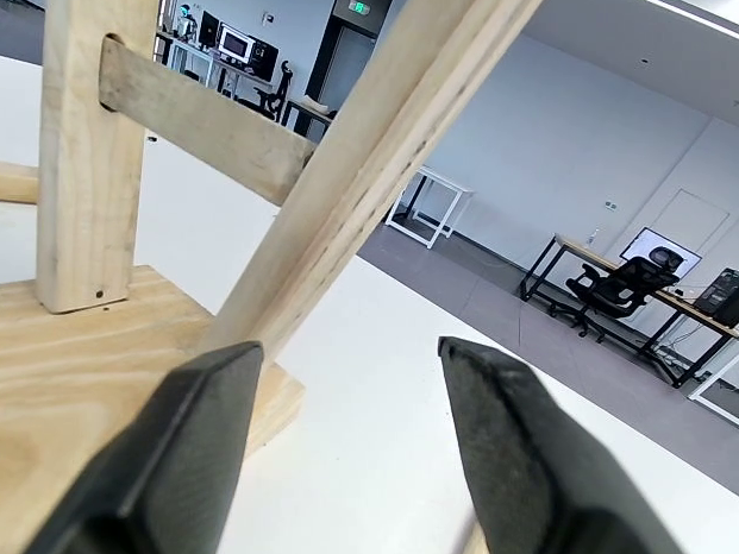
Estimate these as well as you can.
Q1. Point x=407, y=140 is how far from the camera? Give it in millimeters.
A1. Roughly 125 millimeters

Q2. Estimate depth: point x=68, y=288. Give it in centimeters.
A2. Roughly 18.5 centimeters

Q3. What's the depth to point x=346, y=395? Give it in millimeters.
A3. Roughly 266 millimeters

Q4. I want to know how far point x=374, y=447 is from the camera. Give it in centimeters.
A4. Roughly 23.3 centimeters

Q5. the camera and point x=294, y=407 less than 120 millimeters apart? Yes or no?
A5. No

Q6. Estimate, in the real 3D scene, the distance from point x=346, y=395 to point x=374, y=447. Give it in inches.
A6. Roughly 1.8 inches

